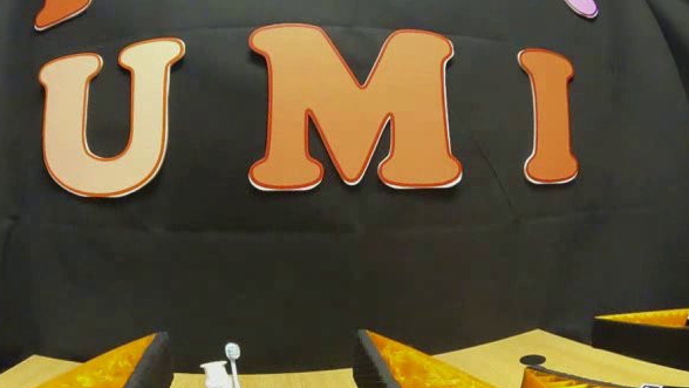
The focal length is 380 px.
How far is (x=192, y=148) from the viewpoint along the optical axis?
0.613 metres

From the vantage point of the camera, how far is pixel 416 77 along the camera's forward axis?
0.681 metres

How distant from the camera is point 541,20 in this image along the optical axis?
2.404 feet

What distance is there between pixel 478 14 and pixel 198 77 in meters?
0.615

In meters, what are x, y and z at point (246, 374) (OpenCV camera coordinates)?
(-0.176, 0.415, 0.653)

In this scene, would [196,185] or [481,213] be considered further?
[481,213]

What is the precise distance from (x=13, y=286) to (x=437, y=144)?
3.053 ft

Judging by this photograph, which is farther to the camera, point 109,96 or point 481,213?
point 481,213

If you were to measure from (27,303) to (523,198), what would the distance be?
108.2 centimetres

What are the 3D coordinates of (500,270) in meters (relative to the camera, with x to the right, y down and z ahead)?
(0.345, 0.183, 0.748)

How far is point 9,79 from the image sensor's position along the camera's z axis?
0.526 metres

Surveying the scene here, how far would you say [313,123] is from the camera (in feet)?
2.146

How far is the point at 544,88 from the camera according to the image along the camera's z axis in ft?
2.378

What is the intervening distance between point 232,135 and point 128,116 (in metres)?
0.206

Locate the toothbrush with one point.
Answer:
(233, 376)

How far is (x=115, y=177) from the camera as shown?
1.917 ft

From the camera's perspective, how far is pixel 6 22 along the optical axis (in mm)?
503
